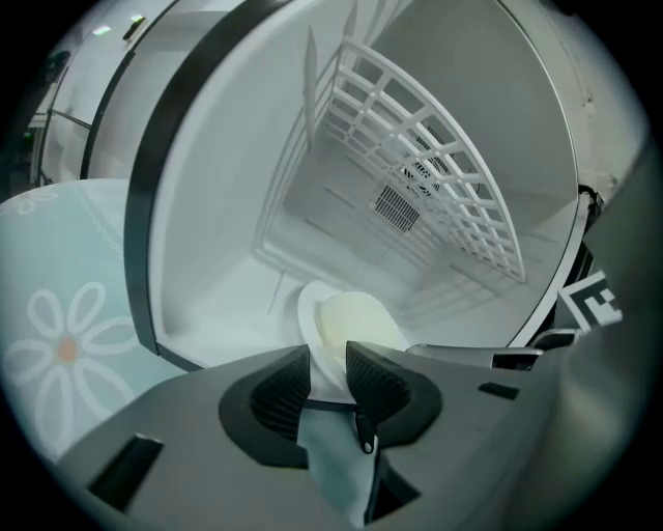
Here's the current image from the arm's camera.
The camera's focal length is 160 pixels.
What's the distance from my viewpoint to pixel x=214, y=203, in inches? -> 2.5in.
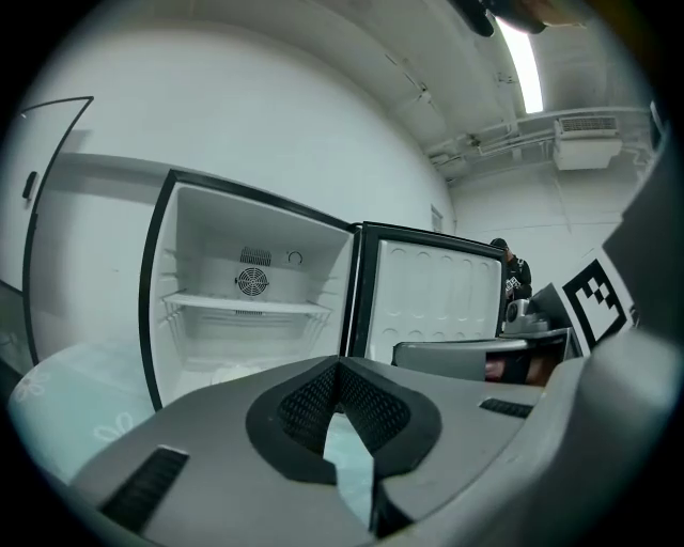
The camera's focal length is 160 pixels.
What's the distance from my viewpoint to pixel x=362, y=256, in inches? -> 13.5in.
